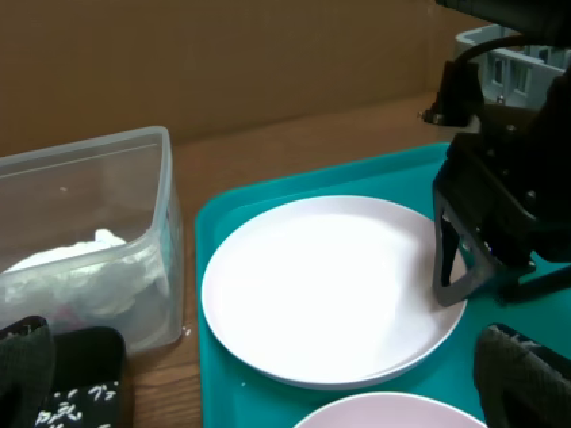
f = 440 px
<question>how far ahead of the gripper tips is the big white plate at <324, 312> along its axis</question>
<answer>6.6 inches.</answer>
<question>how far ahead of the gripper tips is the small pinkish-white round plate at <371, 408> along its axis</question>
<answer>2.5 inches.</answer>
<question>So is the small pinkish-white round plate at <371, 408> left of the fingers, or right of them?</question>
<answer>My answer: right.</answer>
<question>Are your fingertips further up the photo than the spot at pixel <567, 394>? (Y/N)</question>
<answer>Y.</answer>
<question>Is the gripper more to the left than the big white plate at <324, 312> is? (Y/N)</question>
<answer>Y</answer>
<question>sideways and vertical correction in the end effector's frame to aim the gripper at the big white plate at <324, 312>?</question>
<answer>Move 1.6 inches to the right and 5.6 inches down.</answer>
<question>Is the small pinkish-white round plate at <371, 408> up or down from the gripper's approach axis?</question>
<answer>Move down.</answer>
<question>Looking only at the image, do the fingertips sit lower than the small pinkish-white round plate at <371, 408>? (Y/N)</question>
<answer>N.</answer>
